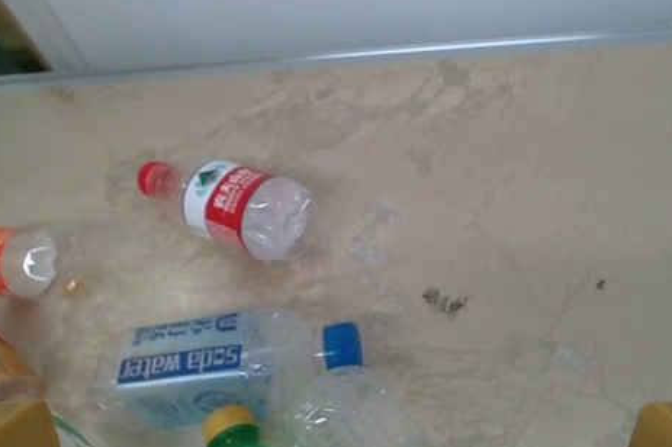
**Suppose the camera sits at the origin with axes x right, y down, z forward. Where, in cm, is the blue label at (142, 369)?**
(-11.4, 8.7, 33.5)

